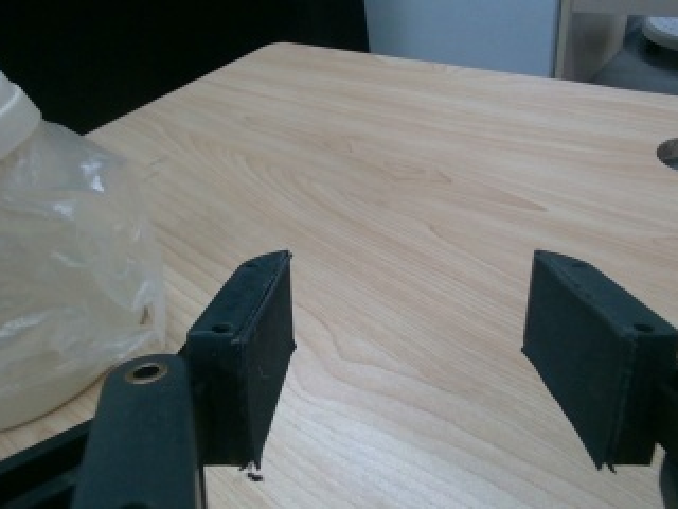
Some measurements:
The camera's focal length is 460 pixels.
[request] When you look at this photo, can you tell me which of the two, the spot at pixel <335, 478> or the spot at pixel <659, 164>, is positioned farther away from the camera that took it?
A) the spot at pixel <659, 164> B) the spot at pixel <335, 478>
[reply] A)
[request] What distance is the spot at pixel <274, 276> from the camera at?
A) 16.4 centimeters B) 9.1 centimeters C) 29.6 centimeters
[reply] B)
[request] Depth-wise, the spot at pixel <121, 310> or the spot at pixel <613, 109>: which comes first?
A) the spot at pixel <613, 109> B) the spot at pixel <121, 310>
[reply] B)
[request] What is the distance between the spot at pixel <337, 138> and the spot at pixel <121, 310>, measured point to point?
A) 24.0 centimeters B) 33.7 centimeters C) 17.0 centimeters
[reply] A)
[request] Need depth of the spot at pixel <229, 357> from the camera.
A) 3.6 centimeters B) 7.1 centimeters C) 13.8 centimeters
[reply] B)
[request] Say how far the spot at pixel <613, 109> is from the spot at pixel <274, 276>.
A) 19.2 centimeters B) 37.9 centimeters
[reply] B)
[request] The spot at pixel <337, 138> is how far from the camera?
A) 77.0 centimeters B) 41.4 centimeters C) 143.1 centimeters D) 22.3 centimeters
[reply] B)
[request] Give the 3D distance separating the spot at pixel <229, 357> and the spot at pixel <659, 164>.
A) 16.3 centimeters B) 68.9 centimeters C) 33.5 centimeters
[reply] C)
